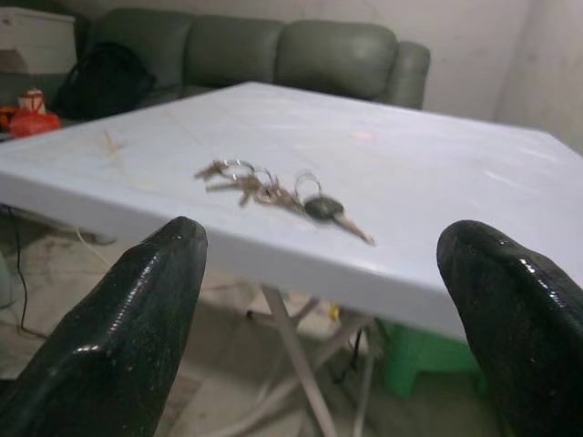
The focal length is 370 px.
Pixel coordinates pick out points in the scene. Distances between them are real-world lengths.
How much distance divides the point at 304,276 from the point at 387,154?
31.7 cm

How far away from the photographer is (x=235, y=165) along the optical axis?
1.430ft

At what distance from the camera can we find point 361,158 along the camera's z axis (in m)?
0.507

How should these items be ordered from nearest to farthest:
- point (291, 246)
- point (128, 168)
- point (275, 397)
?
point (291, 246), point (128, 168), point (275, 397)

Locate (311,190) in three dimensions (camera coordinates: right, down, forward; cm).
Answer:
(1.9, -2.3, 38.9)

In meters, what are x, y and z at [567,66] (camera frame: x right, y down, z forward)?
(0.764, -0.405, 1.029)

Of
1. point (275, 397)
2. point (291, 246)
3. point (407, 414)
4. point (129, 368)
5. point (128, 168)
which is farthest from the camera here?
point (407, 414)

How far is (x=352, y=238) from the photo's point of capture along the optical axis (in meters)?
0.309

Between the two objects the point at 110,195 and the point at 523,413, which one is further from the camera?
the point at 110,195

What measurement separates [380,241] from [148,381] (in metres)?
0.264

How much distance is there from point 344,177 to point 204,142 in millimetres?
204

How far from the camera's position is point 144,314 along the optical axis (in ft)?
0.207

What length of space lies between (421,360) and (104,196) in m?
0.817

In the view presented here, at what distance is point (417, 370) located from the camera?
0.890 m

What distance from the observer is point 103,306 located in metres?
0.060

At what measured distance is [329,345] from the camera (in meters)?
0.608

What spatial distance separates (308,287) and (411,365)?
72.5 cm

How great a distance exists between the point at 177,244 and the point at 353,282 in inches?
8.15

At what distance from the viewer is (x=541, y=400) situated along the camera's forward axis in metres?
0.063

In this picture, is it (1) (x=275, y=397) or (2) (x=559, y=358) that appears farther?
(1) (x=275, y=397)

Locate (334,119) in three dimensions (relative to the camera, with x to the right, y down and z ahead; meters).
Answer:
(0.081, -0.181, 0.722)

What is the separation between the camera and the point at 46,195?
0.343m

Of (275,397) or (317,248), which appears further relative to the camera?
(275,397)
